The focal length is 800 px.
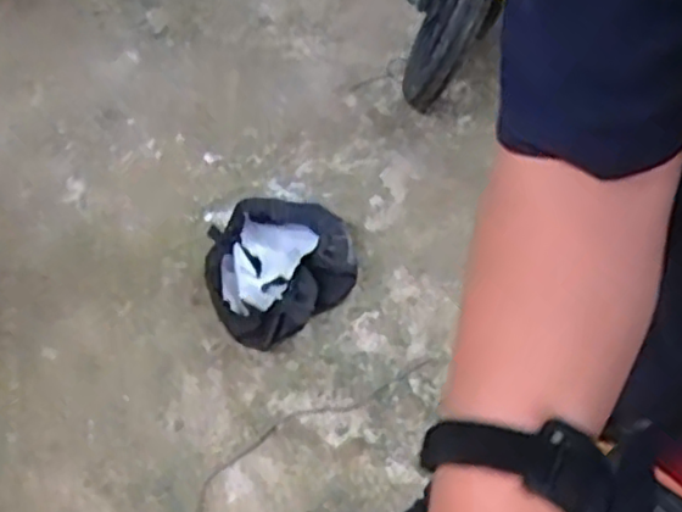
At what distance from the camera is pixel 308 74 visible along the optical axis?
2.08 m

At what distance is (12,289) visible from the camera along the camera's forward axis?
1540 millimetres

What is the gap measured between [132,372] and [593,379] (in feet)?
3.91

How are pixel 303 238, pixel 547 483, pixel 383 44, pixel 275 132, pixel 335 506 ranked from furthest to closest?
1. pixel 383 44
2. pixel 275 132
3. pixel 303 238
4. pixel 335 506
5. pixel 547 483

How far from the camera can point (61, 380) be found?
1399mm

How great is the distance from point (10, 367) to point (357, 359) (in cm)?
61.9

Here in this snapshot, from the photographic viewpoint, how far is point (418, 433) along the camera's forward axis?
1335 millimetres

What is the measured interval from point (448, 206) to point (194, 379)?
26.52 inches

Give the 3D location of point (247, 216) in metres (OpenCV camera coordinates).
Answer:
(-0.185, -0.074, 1.591)

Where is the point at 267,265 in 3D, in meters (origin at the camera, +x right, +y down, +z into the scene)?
(-0.145, 0.021, 1.565)

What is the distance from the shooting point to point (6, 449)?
1283 mm

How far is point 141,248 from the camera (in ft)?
5.36

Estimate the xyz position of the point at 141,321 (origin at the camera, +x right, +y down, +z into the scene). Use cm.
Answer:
(-37.9, 12.6, 150.7)

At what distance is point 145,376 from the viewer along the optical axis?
4.637ft

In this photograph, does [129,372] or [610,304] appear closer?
[610,304]

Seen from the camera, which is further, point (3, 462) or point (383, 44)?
point (383, 44)

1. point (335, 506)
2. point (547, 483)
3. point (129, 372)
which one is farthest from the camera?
point (129, 372)

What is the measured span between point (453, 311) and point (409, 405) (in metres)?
0.24

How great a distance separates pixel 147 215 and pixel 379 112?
0.63 meters

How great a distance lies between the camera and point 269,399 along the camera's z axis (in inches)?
53.89

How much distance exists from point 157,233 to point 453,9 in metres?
0.77

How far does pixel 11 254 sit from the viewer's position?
1.61 meters

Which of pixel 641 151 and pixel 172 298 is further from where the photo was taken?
pixel 172 298
